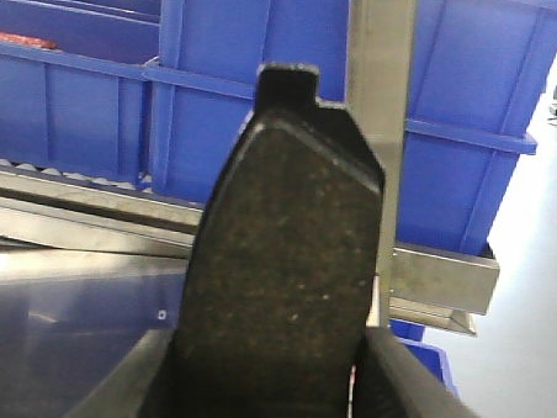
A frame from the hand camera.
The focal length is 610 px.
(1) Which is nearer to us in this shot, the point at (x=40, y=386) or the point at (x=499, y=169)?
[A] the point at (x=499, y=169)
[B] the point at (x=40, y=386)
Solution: B
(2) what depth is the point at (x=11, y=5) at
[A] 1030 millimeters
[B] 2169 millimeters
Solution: A
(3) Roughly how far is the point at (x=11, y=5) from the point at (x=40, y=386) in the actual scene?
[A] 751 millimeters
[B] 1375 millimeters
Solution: A
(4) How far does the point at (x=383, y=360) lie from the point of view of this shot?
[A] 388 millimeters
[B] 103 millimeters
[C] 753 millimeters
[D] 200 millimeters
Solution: B
